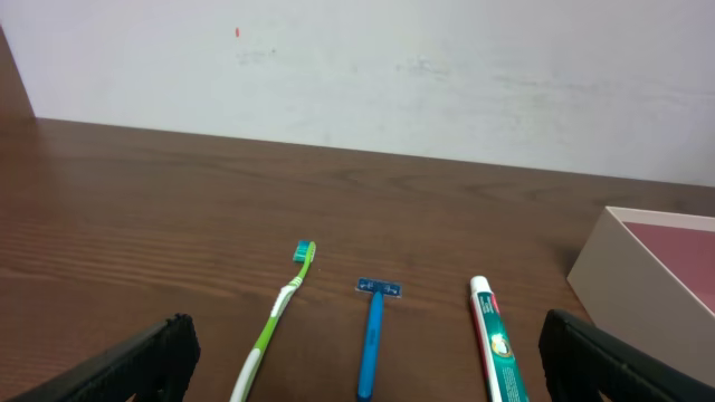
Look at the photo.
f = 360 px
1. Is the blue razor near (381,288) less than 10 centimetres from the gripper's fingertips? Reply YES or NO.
NO
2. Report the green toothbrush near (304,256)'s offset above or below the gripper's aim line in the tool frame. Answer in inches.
In the gripper's frame, the vertical correction needed to align with the green toothbrush near (304,256) is 5.3 inches down.
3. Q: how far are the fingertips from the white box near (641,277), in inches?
The fingertips are 11.4 inches from the white box near (641,277).
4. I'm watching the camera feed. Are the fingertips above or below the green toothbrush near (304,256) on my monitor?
The fingertips appear below the green toothbrush near (304,256) in the photo.
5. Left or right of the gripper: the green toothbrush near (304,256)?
I'm going with left.
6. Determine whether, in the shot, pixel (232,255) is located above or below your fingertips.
In the shot, pixel (232,255) is above the fingertips.
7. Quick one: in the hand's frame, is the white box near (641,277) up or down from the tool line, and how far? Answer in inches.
For the arm to point straight at the white box near (641,277), its up/down shift in the tool frame is 4.1 inches down.
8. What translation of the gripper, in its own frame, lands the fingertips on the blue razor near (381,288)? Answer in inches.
Using the gripper's own axes, the move from the fingertips to the blue razor near (381,288) is 0.7 inches right, 5.7 inches down and 7.6 inches forward.
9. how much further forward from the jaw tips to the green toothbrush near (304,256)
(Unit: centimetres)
22.8 centimetres ahead.
